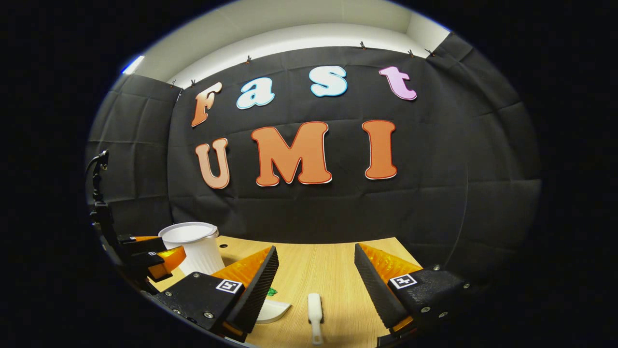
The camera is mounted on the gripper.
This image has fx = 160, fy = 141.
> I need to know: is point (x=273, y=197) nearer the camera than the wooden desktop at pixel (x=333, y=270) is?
nope
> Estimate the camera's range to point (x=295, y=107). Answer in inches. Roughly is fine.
26 inches
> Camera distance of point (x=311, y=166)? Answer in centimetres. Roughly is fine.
66 centimetres
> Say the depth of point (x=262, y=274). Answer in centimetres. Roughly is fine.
9 centimetres
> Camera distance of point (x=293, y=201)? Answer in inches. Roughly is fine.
27 inches
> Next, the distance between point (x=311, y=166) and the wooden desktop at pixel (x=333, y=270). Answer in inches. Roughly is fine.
19 inches
